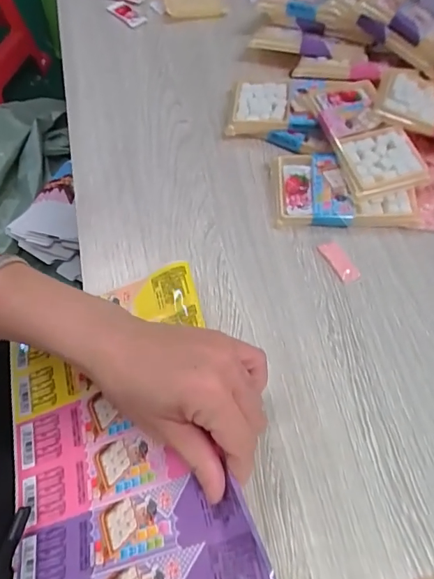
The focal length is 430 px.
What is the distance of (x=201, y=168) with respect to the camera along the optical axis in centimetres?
47.0

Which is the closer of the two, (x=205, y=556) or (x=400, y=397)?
(x=205, y=556)

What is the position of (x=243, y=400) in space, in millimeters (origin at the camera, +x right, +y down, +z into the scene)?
(15, 66, 258)

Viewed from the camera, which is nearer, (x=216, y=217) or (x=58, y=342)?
(x=58, y=342)

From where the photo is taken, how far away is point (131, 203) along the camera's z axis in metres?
0.44

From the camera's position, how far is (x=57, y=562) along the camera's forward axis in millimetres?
287

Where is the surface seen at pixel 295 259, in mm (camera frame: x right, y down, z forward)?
(73, -28, 405)

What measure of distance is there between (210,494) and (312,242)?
249mm

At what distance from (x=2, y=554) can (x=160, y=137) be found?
41.5cm

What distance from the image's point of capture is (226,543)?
0.26 metres

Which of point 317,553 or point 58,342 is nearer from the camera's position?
point 58,342

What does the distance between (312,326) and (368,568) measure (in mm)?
175

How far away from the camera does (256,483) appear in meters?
0.31

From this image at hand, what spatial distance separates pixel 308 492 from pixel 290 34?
526 millimetres

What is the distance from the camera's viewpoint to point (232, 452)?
9.73 inches

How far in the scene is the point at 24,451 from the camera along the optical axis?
335mm

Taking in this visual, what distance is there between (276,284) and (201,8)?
436mm

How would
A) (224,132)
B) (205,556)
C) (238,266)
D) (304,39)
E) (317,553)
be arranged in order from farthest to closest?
(304,39)
(224,132)
(238,266)
(317,553)
(205,556)

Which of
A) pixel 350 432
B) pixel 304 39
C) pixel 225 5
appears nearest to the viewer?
pixel 350 432

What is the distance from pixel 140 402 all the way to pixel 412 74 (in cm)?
45.9

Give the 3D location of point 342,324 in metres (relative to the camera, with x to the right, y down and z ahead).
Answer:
(0.109, 0.031, 0.378)

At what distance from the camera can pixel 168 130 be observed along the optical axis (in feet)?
1.62

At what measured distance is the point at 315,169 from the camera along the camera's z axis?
43.4 cm
